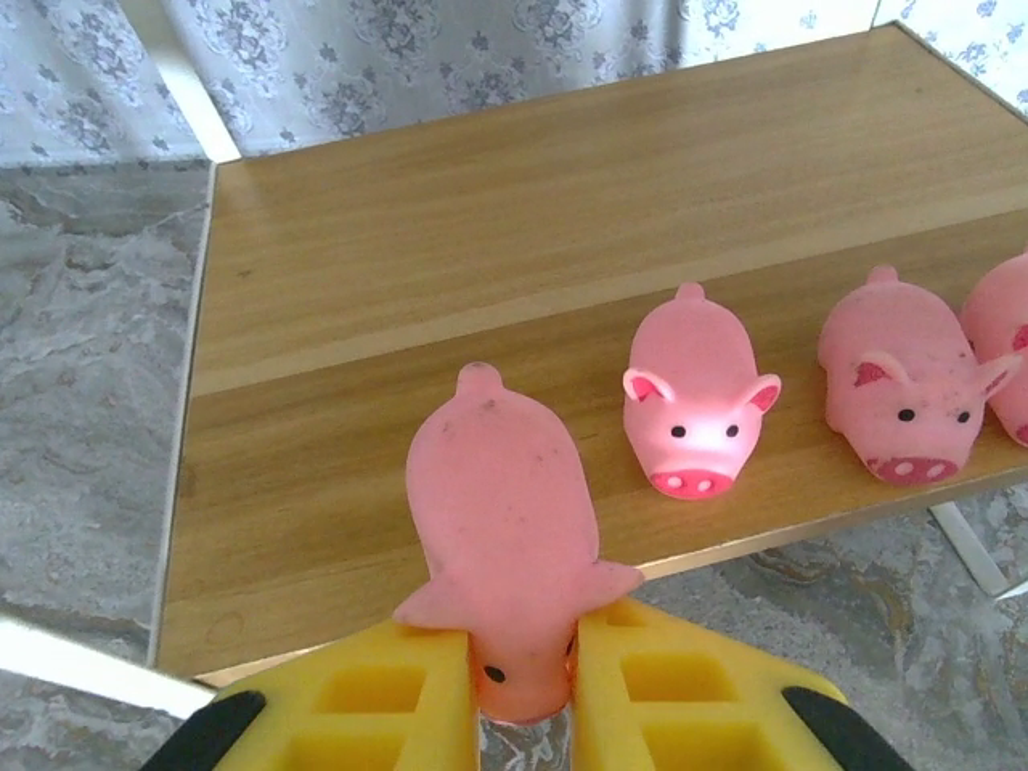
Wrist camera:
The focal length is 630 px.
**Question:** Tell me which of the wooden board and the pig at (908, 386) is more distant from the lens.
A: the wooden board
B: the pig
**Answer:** A

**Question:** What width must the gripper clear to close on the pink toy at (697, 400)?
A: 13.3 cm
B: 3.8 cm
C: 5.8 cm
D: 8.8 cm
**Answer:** B

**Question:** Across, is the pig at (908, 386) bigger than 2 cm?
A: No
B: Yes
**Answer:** B

